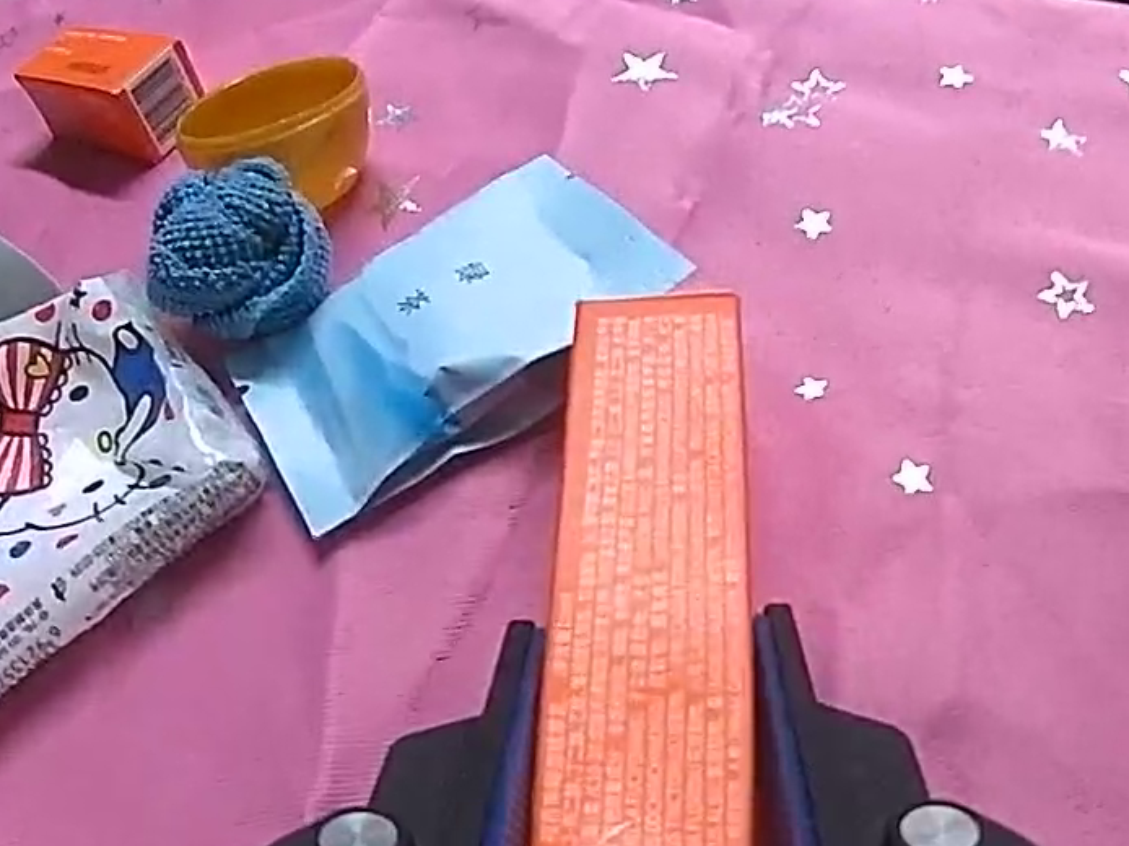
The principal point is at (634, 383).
What is the position of the blue yarn ball in centimetres, measured from the camera along the axes x right, y down, z forward? -> [-6.8, -2.5, 15.8]
Relative to the camera, where is the light blue packet? Axes are x right, y down, z forward; units are centimetres. -> [-2.6, -1.3, 15.4]
Compute the position of the cartoon-print tissue pack relative to the camera in centimetres. Axis convention: x right, y down, z forward. -> [-10.0, 1.6, 14.3]
